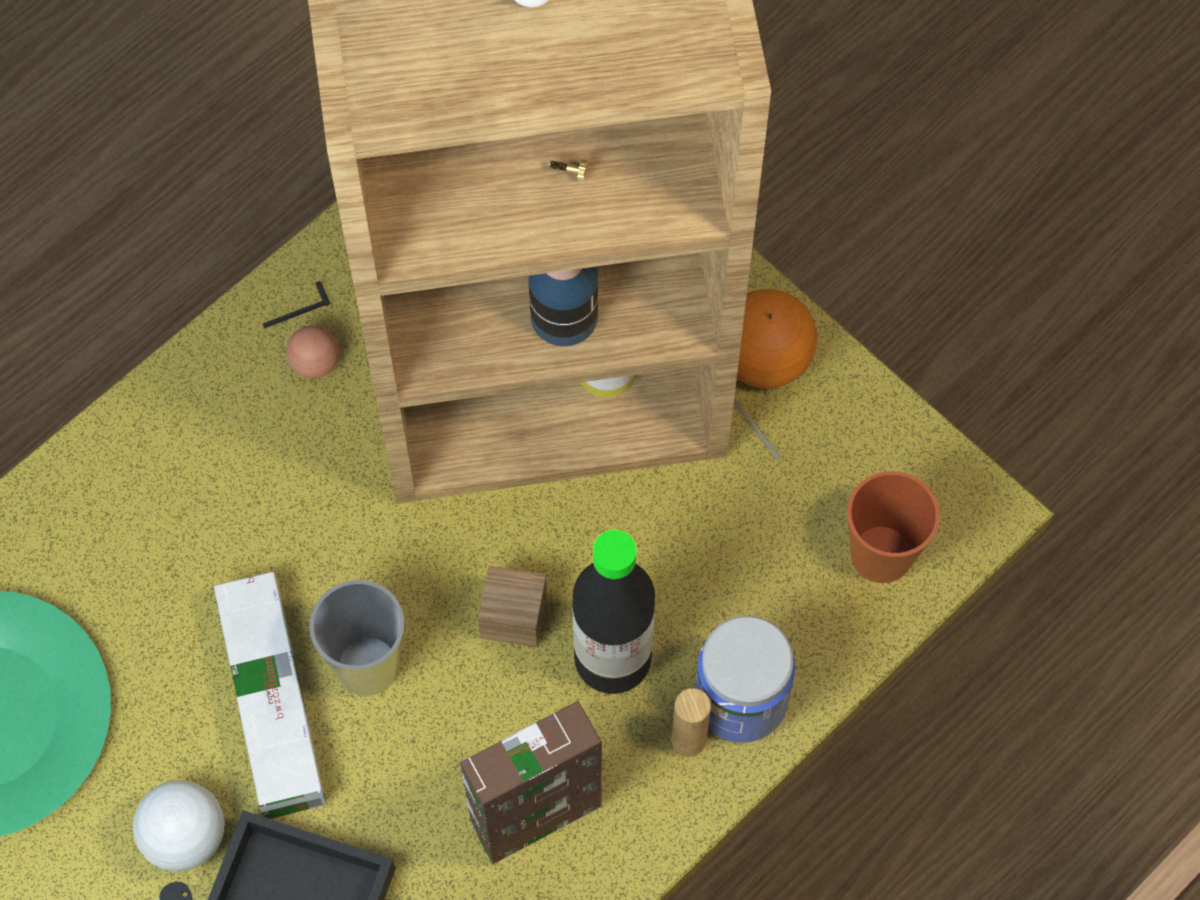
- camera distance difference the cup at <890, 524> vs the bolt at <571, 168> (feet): 1.0
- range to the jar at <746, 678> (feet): 6.0
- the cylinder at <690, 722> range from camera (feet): 6.0
